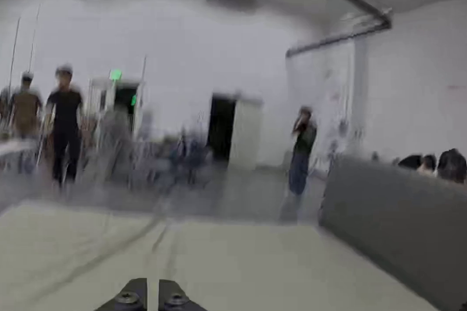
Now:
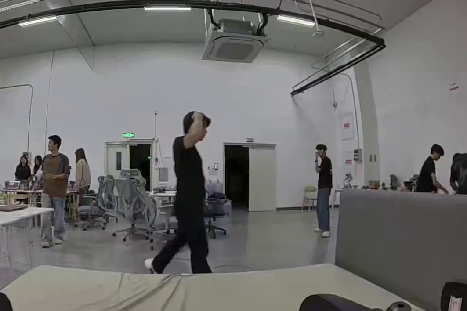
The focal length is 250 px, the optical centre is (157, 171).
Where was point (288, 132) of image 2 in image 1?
[277, 92]
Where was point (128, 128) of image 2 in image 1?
[116, 67]
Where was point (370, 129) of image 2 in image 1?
[359, 105]
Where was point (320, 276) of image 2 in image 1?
[305, 235]
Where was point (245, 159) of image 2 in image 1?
[231, 113]
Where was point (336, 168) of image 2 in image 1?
[319, 135]
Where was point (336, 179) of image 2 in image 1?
[318, 145]
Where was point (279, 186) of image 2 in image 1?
[261, 143]
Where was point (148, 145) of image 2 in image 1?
[134, 88]
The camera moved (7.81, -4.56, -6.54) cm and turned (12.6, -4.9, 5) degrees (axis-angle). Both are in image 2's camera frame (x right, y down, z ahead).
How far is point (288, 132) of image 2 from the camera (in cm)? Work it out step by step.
Match in image 1: (277, 92)
Lens distortion: too large to triangulate
Depth ≈ 695.1 cm
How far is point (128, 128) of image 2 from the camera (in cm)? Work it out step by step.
Match in image 1: (116, 67)
Lens distortion: too large to triangulate
Depth ≈ 722.0 cm
